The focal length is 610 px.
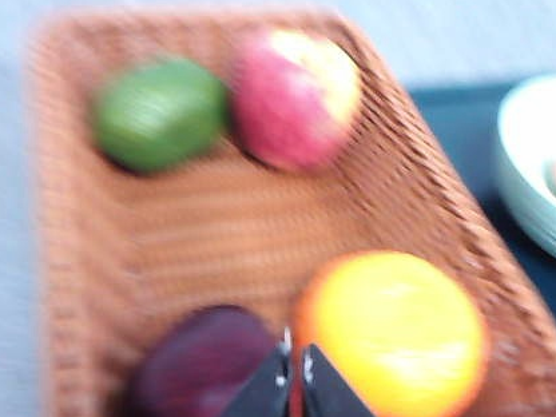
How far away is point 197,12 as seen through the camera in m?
0.375

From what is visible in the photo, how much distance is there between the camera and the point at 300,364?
221mm

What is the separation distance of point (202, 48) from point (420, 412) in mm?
255

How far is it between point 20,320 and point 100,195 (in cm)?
7.0

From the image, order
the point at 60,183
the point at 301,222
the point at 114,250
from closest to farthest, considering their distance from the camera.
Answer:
the point at 60,183
the point at 114,250
the point at 301,222

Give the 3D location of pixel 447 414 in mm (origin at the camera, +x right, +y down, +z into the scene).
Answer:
(66, 80, 233)

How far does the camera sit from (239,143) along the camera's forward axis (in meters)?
0.368

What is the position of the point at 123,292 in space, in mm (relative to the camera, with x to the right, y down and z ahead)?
(-72, 39, 285)

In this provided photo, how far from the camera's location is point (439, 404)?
8.95 inches

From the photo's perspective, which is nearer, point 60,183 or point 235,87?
point 60,183

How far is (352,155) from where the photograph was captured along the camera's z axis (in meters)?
0.368

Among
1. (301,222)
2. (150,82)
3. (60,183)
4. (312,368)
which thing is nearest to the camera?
(312,368)

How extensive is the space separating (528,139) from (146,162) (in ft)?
0.774

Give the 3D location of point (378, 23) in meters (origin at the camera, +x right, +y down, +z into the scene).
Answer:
(0.087, -0.160, 0.525)

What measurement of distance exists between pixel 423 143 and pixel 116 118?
0.525 feet

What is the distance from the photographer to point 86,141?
12.57 inches

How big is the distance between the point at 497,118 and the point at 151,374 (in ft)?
1.114

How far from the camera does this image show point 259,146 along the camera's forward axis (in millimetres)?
341

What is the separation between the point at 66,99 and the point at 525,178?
9.66 inches

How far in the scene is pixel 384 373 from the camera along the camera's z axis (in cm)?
22.6

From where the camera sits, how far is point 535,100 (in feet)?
1.234

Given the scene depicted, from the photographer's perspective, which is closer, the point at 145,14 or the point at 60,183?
the point at 60,183

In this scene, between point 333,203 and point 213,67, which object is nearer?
point 333,203
